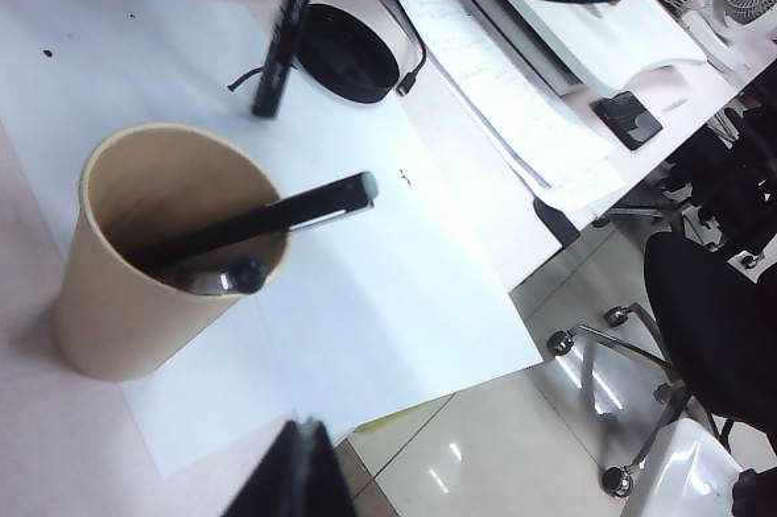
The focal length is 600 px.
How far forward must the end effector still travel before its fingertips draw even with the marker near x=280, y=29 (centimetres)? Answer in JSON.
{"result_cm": 30.4}
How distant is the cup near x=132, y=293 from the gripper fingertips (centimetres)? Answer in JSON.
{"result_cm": 11.7}
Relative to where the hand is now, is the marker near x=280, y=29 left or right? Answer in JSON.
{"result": "left"}
